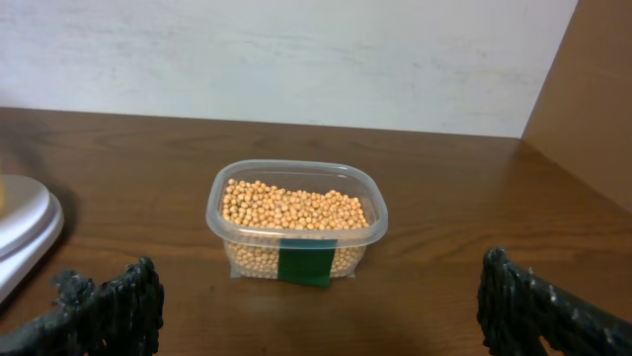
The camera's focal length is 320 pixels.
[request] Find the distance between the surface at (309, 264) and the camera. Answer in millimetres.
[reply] 278mm.
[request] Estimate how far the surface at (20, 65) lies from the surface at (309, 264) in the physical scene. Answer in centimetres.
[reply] 58.6cm.
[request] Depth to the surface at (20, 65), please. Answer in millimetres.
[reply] 515mm.
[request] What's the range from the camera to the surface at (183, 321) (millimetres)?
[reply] 257mm.
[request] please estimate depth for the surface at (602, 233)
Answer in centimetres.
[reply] 42.6cm.
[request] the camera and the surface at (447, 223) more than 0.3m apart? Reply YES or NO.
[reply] YES.
